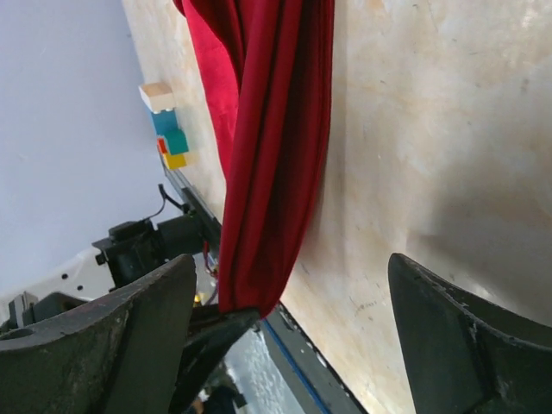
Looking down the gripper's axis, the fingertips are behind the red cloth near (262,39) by 77 mm.
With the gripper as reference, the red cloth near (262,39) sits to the left.
